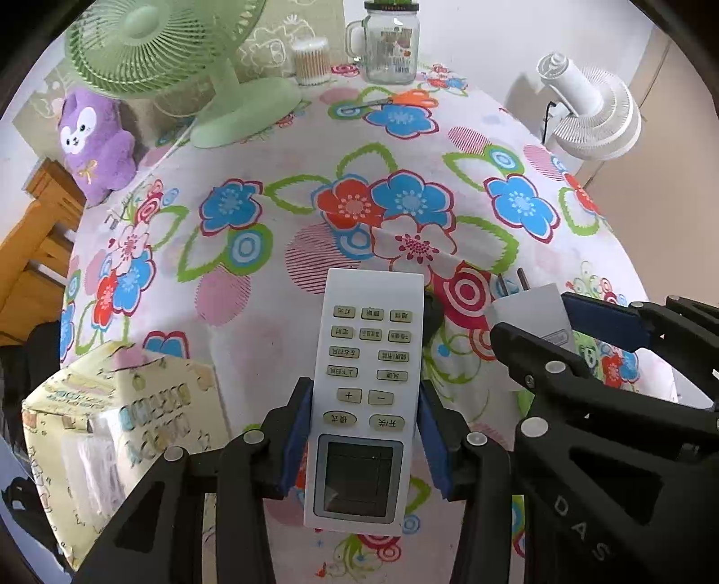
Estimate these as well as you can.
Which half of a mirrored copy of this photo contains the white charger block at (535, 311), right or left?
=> left
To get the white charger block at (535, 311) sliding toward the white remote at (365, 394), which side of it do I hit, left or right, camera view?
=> right
